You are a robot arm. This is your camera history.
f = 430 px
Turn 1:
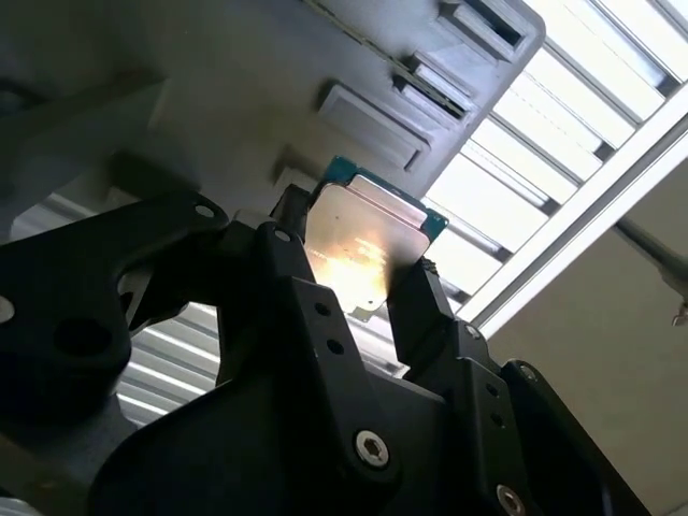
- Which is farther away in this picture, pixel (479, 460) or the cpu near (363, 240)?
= cpu near (363, 240)
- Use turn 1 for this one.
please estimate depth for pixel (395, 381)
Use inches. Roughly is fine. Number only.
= 3
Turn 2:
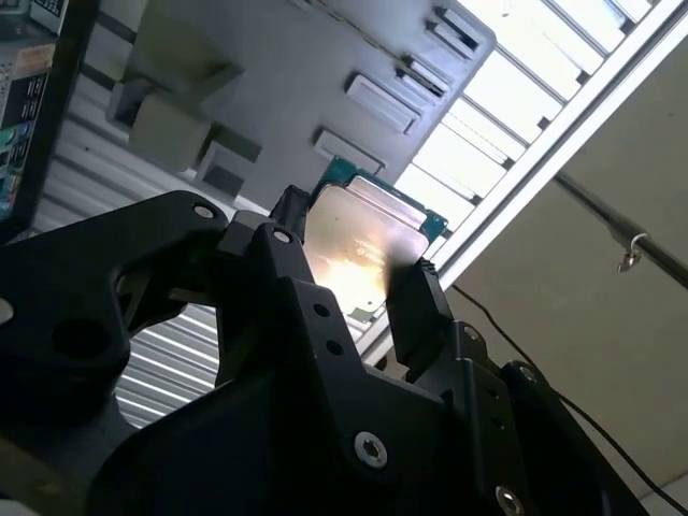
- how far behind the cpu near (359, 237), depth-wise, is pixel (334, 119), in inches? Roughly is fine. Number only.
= 7
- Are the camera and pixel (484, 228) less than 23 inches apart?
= Yes.
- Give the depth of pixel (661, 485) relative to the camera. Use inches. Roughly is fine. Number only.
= 82
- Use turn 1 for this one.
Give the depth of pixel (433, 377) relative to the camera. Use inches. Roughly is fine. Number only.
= 4
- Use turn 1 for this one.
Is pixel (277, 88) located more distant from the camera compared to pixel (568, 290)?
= No.
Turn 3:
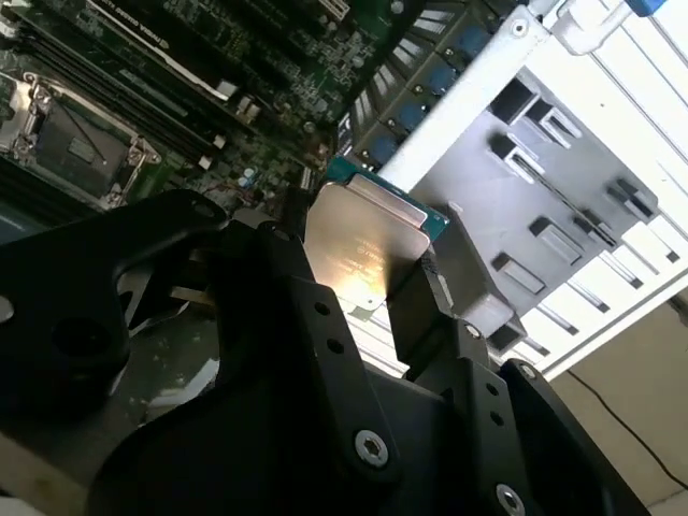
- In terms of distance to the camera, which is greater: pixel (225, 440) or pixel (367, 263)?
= pixel (367, 263)
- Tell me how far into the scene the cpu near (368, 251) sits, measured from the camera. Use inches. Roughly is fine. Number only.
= 6
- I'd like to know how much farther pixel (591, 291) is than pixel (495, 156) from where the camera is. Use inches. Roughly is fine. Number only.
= 3
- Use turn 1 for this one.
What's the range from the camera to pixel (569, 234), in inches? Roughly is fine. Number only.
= 10
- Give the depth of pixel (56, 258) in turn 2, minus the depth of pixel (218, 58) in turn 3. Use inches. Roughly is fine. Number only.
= -9
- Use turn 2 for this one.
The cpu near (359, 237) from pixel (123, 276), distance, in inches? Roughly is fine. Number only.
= 3
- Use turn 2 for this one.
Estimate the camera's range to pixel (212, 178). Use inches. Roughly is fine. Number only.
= 13
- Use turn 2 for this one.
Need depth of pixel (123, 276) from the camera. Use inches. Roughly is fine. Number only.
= 3
